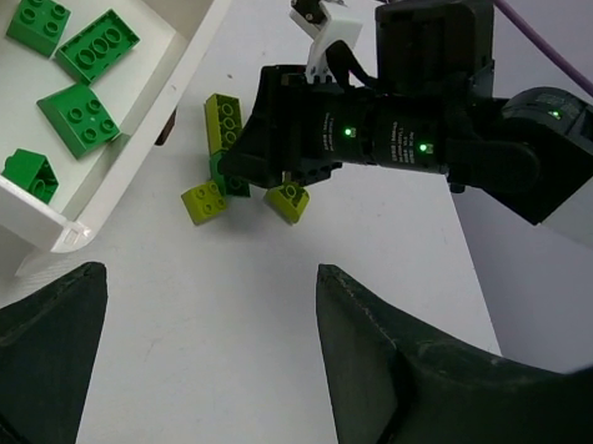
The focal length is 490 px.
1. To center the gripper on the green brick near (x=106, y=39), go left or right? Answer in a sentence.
From the hand's current position, the green brick near (x=106, y=39) is to the left.
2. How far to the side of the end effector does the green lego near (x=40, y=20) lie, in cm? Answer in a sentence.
I need to move sideways to line up with the green lego near (x=40, y=20), and the move is 12.2 centimeters left.
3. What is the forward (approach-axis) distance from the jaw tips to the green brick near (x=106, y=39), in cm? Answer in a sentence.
Looking down the gripper's axis, the fingertips are behind the green brick near (x=106, y=39) by 25.5 centimeters.
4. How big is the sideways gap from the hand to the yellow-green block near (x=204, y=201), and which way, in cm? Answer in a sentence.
The lateral shift required before the jaws line up with the yellow-green block near (x=204, y=201) is 1.8 centimeters left.
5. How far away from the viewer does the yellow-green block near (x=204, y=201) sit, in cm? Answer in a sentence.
The estimated depth of the yellow-green block near (x=204, y=201) from the camera is 47.4 centimeters.
